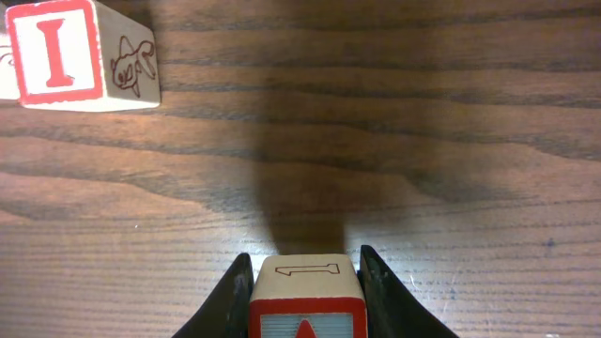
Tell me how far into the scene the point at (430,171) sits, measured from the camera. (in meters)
0.110 m
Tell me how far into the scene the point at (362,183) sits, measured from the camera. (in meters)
0.114 m
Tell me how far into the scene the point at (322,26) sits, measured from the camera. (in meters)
0.109 m
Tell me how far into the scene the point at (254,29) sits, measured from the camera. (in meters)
0.112 m
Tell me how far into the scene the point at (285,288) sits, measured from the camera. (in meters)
0.082 m
